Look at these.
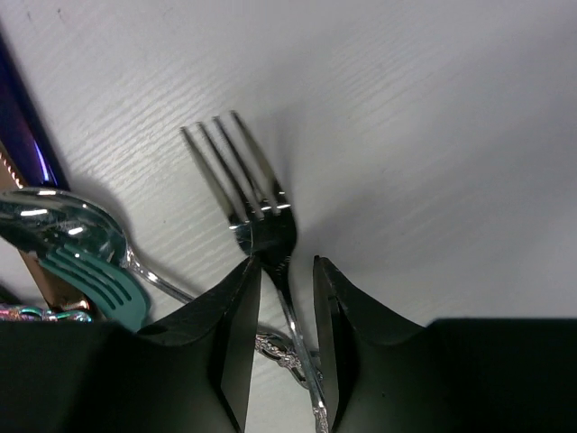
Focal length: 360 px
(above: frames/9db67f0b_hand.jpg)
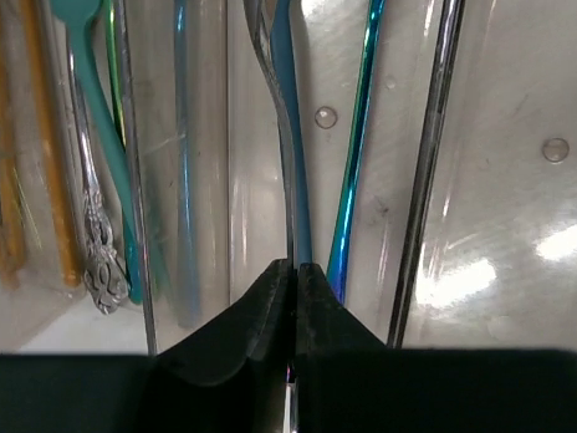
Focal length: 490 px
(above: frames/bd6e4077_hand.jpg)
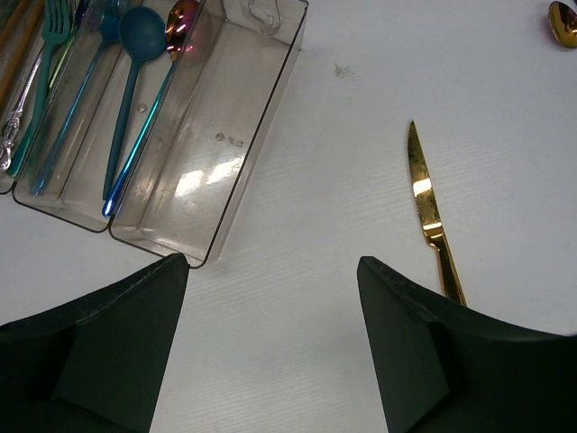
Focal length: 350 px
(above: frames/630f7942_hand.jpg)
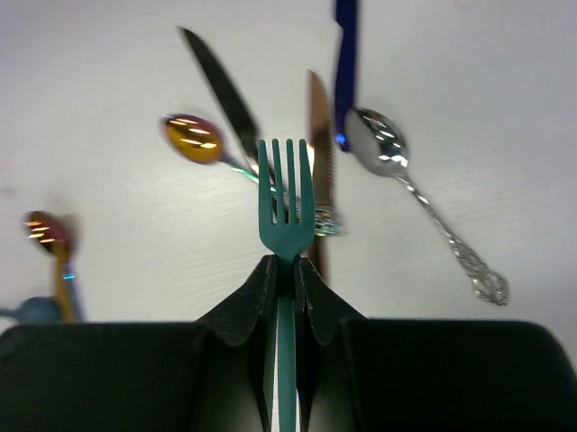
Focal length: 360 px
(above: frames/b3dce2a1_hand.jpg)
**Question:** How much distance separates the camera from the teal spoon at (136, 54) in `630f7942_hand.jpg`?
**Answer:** Seen from the camera, the teal spoon at (136, 54) in `630f7942_hand.jpg` lies at a depth of 0.318 m.

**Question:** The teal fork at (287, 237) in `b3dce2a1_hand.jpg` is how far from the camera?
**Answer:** The z-distance from the camera to the teal fork at (287, 237) in `b3dce2a1_hand.jpg` is 0.143 m.

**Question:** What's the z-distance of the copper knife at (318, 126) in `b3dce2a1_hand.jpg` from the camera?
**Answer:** The depth of the copper knife at (318, 126) in `b3dce2a1_hand.jpg` is 0.285 m.

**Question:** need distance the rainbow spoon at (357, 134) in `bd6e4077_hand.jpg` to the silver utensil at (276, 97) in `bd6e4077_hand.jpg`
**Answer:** Straight-line distance, the rainbow spoon at (357, 134) in `bd6e4077_hand.jpg` to the silver utensil at (276, 97) in `bd6e4077_hand.jpg`: 0.032 m.

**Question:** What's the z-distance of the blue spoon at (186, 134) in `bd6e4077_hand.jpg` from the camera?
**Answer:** Seen from the camera, the blue spoon at (186, 134) in `bd6e4077_hand.jpg` lies at a depth of 0.195 m.

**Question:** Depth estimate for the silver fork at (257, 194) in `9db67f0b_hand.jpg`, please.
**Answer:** Along the camera's viewing axis, the silver fork at (257, 194) in `9db67f0b_hand.jpg` is 0.141 m out.

